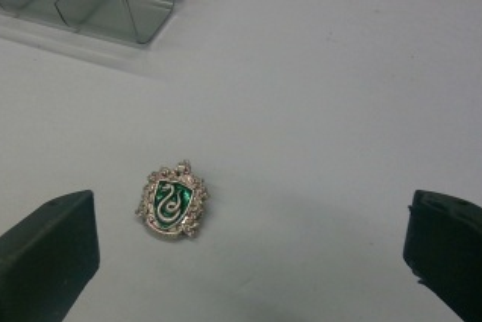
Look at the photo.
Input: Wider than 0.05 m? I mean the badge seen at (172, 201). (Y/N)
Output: N
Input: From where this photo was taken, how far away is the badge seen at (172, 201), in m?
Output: Maybe 0.163 m.
